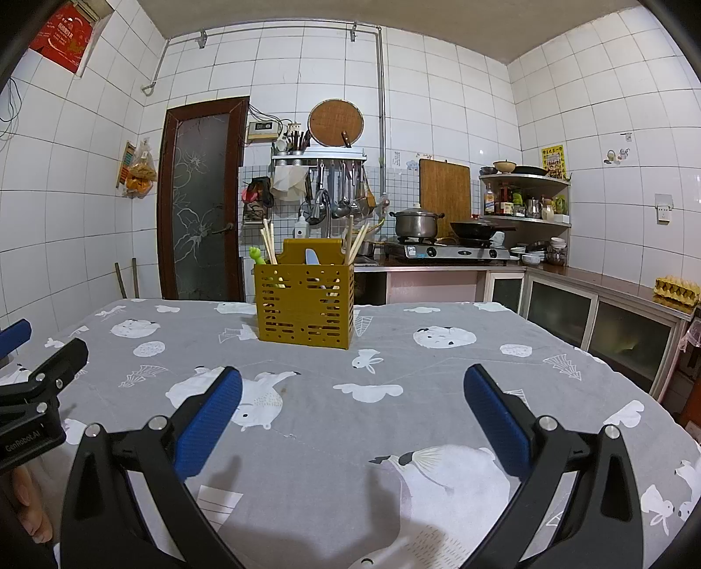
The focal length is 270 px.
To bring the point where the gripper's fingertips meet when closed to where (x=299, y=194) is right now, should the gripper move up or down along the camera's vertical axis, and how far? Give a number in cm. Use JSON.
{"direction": "up", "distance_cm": 58.3}

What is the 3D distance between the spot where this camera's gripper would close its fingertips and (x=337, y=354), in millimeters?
263

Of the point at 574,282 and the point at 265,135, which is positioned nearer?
the point at 574,282

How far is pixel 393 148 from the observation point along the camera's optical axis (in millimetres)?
1661

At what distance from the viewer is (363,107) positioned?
156.3 cm

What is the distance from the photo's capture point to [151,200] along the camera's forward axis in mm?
1425

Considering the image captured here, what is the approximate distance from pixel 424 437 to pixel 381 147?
1798mm

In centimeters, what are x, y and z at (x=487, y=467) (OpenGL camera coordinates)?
(11.1, -14.8, -16.4)

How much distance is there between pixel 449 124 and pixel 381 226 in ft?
3.31

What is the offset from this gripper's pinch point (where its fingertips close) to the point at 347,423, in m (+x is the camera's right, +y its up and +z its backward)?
(-0.005, -0.095, -0.107)

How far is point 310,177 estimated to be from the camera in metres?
1.55

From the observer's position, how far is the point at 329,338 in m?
0.41

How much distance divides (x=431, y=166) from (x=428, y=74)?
32.77 inches

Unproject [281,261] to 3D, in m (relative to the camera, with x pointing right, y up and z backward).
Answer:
(-0.126, 0.047, -0.470)

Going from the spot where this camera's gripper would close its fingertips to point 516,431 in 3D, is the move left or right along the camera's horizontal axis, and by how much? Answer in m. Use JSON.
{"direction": "right", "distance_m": 0.047}

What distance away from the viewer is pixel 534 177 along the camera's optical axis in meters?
1.47

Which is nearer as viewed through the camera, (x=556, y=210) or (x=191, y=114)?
(x=191, y=114)

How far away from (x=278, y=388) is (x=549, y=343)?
444 millimetres

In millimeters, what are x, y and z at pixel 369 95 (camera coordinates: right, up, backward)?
(126, 1349, -1548)

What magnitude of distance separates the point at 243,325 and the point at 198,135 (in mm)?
1685

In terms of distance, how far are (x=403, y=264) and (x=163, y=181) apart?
166.9 centimetres

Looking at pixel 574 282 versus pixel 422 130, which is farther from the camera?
pixel 422 130

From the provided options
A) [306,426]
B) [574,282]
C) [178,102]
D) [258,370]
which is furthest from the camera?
[178,102]

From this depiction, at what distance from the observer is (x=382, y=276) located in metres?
1.25

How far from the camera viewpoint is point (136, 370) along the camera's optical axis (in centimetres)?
27.8

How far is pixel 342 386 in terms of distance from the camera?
0.30 m

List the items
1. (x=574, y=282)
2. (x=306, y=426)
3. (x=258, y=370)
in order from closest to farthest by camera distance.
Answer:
(x=306, y=426), (x=258, y=370), (x=574, y=282)
